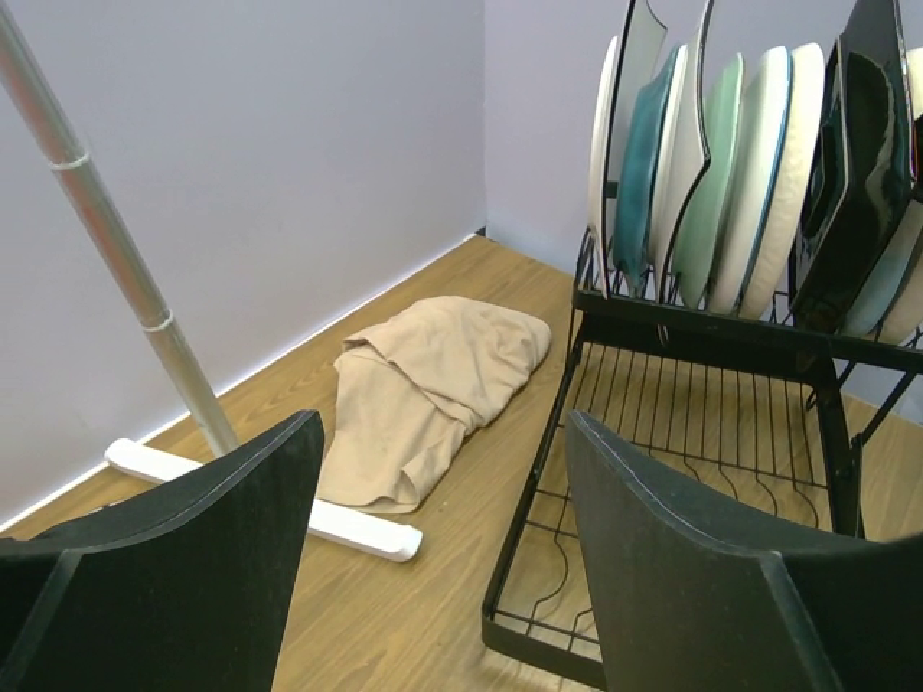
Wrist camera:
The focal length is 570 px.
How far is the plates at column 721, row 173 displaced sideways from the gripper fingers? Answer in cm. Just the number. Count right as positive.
+17.1
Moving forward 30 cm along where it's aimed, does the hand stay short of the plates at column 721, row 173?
no
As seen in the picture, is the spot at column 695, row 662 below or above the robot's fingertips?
below
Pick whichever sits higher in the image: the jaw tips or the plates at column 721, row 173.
the plates at column 721, row 173
